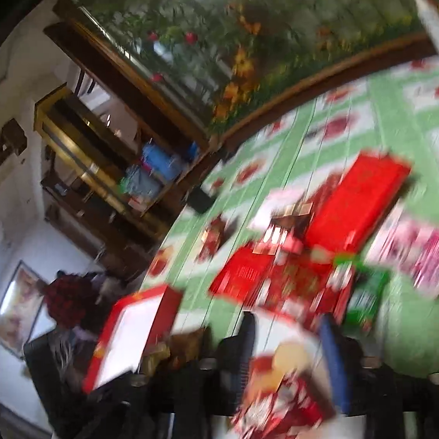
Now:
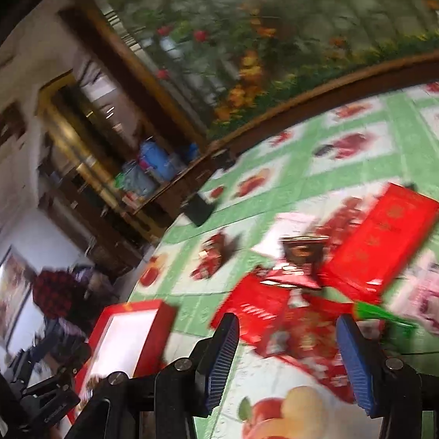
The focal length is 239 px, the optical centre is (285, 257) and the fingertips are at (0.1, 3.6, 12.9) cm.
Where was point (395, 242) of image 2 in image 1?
[365, 202]
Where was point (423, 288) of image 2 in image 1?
[390, 236]
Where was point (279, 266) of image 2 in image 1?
[268, 238]
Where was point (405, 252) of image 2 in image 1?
[374, 209]
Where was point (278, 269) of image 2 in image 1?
[267, 240]
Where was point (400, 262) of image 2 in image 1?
[371, 218]
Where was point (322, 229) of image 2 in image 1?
[307, 201]
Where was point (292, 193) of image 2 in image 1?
[283, 175]
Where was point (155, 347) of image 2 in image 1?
[162, 327]
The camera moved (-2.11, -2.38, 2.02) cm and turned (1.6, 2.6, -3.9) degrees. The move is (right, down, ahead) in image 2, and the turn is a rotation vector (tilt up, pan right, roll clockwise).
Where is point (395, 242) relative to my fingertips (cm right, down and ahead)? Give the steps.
Same point in image 1: (365, 202)
Lens distortion: too large to triangulate
Estimated depth: about 15.8 cm
Right of the camera: about 7.9 cm
Down from the camera: about -1.0 cm
From the fingertips = (right, down, depth) - fingertips = (7.9, -1.0, 15.8) - (0.1, 3.6, 12.9) = (7.8, -4.6, 2.9) cm
Is that point where the fingertips would close? no
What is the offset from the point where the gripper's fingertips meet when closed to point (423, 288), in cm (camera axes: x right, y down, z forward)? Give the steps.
Same point in image 1: (390, 236)
Lens distortion: too large to triangulate
Estimated depth: about 12.9 cm
Right of the camera: about 8.5 cm
Down from the camera: about 1.9 cm
From the fingertips = (right, down, depth) - fingertips = (8.5, 1.9, 12.9) - (0.1, 3.6, 12.9) = (8.4, -1.7, 0.0) cm
Is that point where the fingertips would close? no
